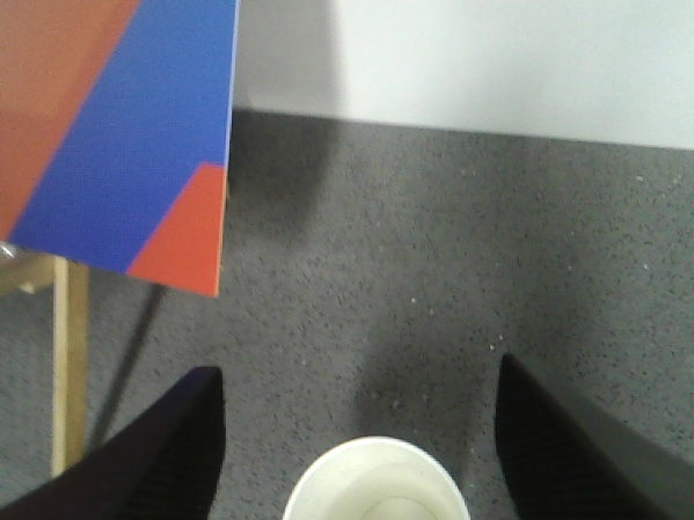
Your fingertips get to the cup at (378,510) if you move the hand 1.5 cm to the right, 22.8 cm down and 18.8 cm forward.
